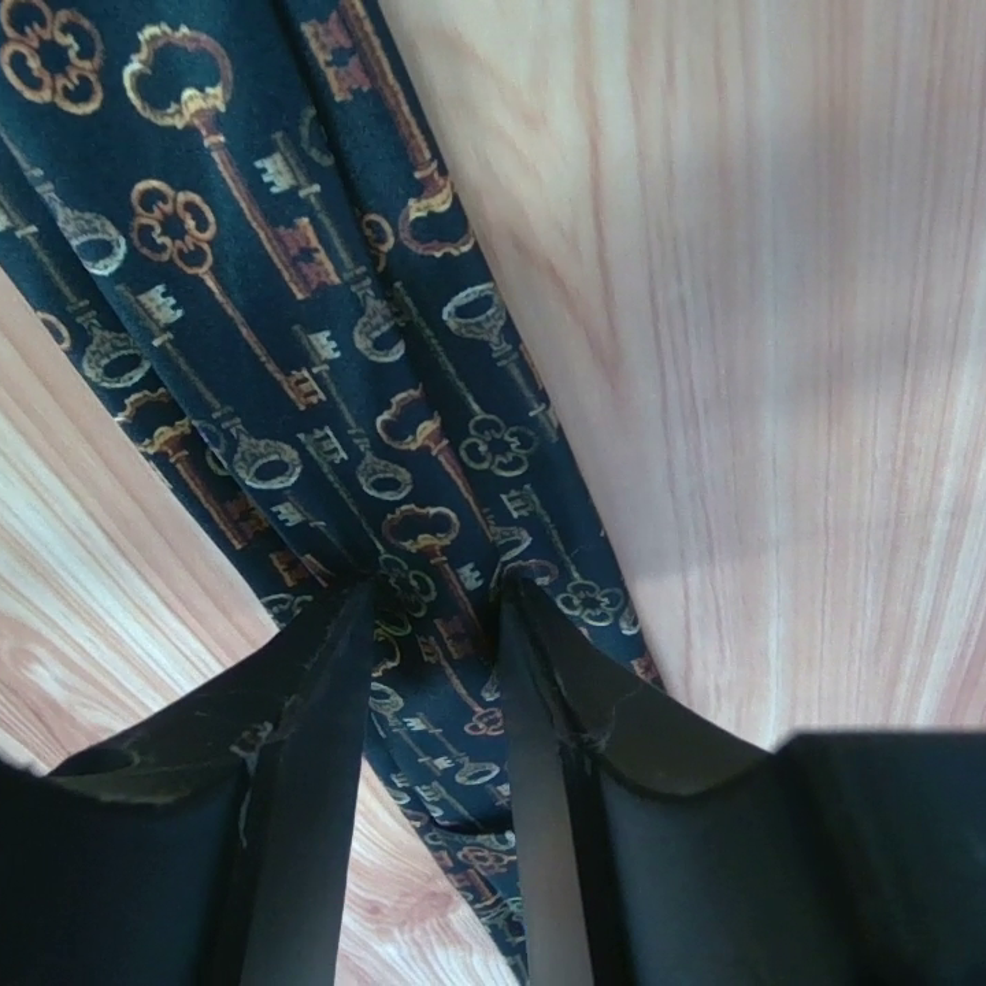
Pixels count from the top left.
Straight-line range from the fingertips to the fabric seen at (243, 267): 65 mm.
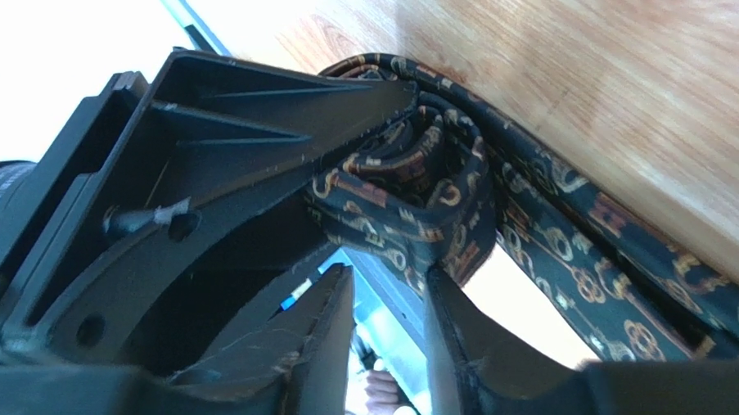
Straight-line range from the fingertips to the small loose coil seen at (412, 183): 27 mm.
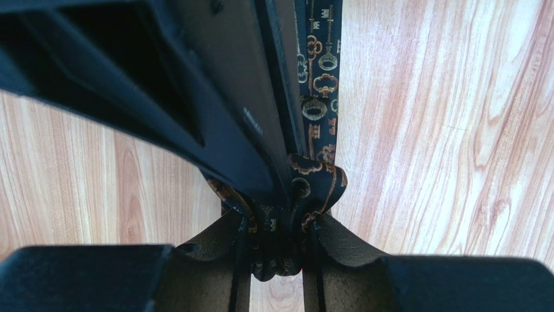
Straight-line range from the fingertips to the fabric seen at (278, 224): 40 mm.
